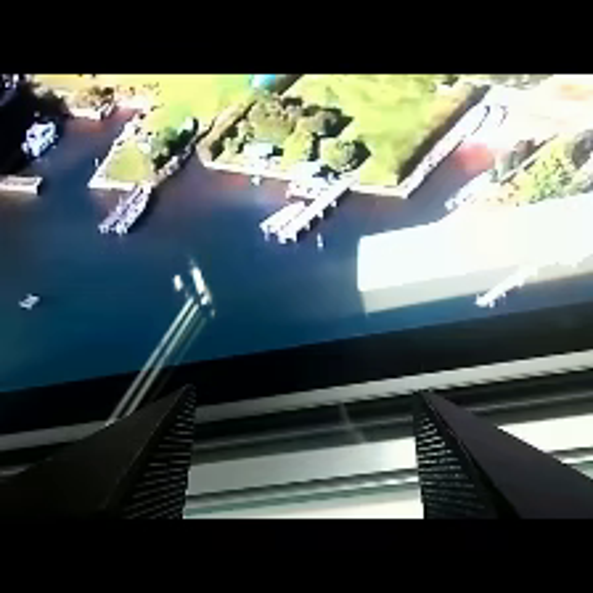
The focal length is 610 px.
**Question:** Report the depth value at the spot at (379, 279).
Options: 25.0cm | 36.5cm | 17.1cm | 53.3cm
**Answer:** 36.5cm

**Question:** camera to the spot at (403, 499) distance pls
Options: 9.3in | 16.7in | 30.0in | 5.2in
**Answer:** 16.7in

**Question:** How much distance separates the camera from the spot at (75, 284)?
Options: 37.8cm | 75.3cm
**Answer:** 37.8cm

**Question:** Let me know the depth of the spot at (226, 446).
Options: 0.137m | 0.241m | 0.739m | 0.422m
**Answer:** 0.422m

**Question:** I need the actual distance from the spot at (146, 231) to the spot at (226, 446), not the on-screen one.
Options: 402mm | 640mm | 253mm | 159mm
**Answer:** 159mm

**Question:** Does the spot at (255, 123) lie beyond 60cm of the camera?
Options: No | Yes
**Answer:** No

